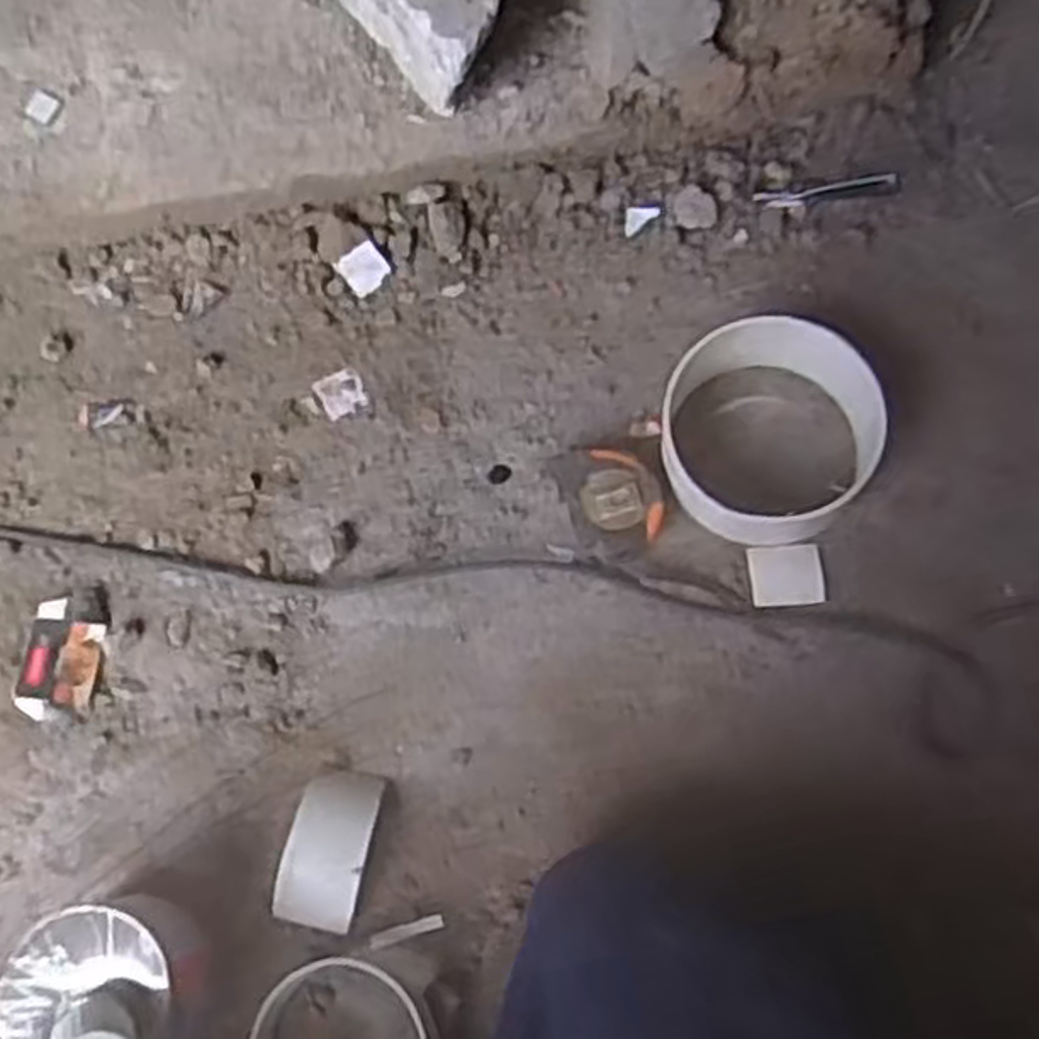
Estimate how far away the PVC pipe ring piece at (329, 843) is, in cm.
72.8
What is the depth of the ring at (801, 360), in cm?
76.3
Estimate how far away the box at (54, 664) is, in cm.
77.2
